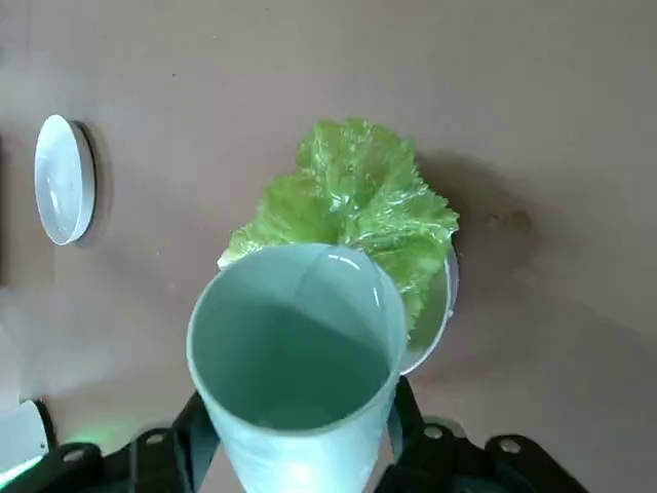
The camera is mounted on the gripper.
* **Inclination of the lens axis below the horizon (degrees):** 52°
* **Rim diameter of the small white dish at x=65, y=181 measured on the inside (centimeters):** 16.5 centimeters
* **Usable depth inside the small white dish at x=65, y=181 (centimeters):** 1.6 centimeters
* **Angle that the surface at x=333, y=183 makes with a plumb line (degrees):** 78°
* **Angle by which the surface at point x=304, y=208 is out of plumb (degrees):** 45°
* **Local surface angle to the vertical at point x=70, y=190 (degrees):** 88°
